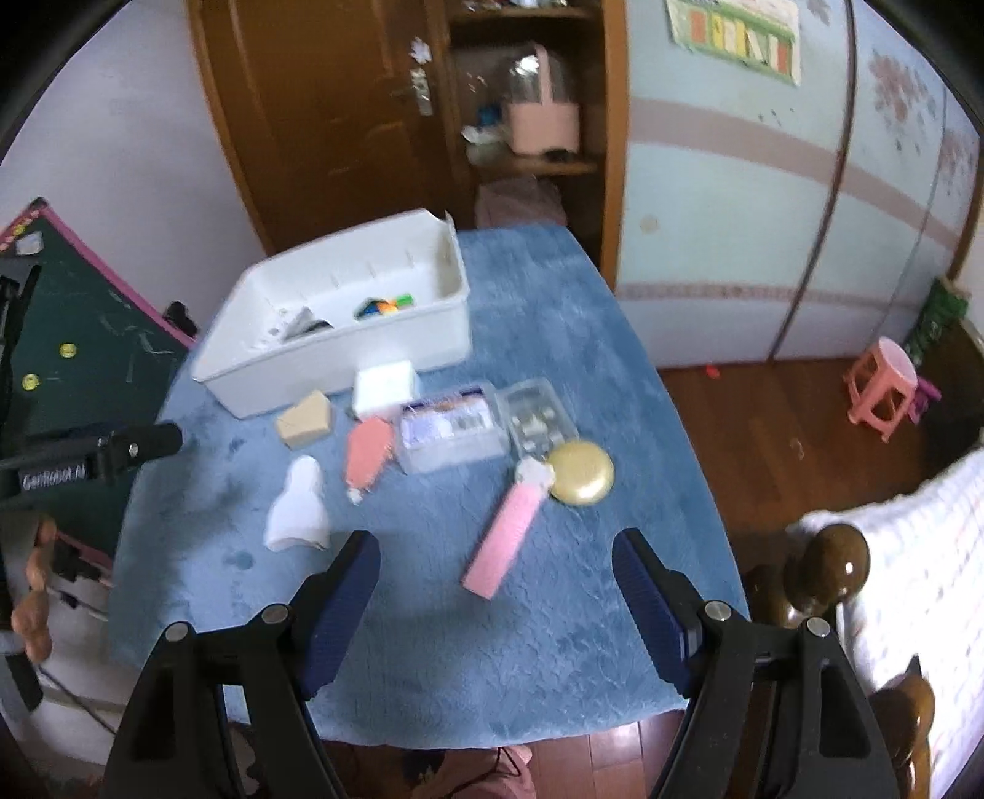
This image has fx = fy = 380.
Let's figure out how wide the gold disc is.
Around 45 mm.
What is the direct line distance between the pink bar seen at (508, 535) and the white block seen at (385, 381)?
Around 179 mm.
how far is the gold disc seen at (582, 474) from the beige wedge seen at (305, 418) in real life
Around 252 mm.
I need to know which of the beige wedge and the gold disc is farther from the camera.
The beige wedge.
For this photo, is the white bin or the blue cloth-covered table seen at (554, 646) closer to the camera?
The blue cloth-covered table.
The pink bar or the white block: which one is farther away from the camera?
The white block.
